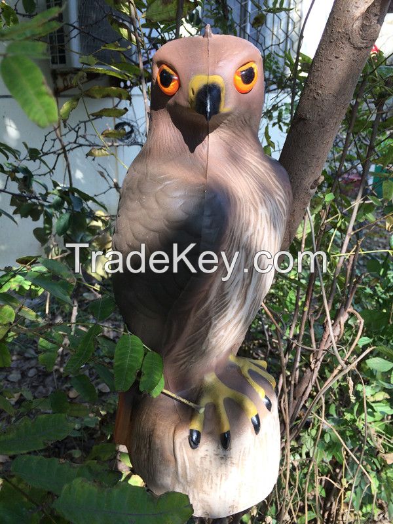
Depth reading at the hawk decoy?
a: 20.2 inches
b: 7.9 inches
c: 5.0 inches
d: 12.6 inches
a
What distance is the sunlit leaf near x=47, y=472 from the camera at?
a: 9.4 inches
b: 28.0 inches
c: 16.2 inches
c
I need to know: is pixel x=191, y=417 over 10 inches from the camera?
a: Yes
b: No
a
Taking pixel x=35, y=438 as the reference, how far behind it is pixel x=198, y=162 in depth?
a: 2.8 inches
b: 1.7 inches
a
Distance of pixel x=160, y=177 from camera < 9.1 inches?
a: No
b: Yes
a
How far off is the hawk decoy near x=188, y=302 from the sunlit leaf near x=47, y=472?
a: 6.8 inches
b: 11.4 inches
a
